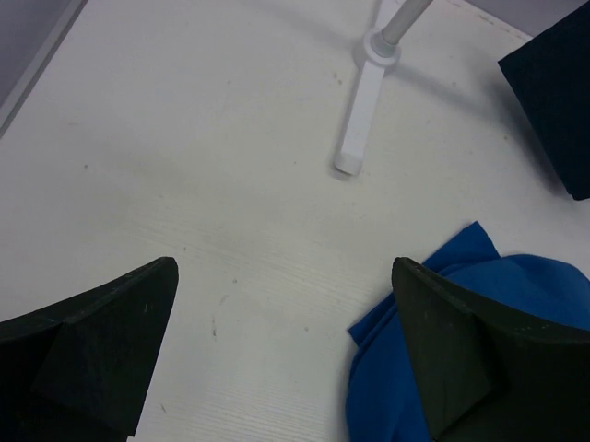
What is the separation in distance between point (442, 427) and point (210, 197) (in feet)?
1.07

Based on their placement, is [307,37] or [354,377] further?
[307,37]

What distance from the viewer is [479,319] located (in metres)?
0.08

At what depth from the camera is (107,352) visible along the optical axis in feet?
0.32

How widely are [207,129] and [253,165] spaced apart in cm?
6.5

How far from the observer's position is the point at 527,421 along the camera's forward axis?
68 millimetres

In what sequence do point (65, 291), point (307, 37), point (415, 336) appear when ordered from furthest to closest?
point (307, 37) → point (65, 291) → point (415, 336)

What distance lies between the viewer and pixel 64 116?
1.205 feet

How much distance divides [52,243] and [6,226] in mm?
43

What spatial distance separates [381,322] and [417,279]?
28.7 centimetres

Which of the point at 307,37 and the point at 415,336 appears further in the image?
the point at 307,37

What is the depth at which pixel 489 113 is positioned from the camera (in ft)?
1.70

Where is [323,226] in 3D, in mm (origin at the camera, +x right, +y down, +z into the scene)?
(29, 1, 411)

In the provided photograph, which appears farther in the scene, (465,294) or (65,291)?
(65,291)

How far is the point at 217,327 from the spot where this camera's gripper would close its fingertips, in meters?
0.24

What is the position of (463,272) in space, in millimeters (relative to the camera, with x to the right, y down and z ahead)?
(200, 56, 433)

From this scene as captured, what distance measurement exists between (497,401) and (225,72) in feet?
1.42

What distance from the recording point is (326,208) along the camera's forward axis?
417 millimetres

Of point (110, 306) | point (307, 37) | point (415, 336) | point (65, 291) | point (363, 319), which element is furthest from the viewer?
point (307, 37)

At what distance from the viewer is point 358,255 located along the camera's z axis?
0.41 m

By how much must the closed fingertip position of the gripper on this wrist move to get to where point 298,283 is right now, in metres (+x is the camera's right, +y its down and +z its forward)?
(0.007, 0.045, 0.240)

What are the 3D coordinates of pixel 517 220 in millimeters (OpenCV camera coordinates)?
(301, -8, 487)

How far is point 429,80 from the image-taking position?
504mm

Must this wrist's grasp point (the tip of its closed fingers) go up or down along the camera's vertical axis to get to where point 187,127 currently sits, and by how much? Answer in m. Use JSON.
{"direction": "up", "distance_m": 0.126}

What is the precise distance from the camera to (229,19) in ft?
1.45

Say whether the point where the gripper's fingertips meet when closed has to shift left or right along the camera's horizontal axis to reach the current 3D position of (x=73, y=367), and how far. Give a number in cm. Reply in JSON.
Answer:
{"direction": "left", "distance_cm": 4.5}

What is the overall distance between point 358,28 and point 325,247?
31.2cm
